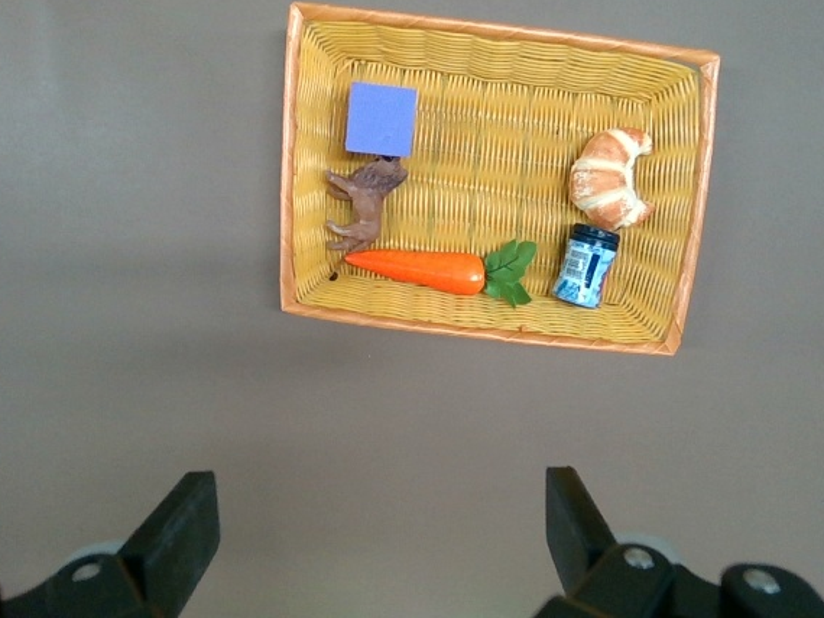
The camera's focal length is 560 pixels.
offset from gripper axis to the yellow basket at <505, 32>:
8.9 centimeters to the right, 23.2 centimeters up
depth at the yellow basket at <505, 32>:
49.2 centimeters
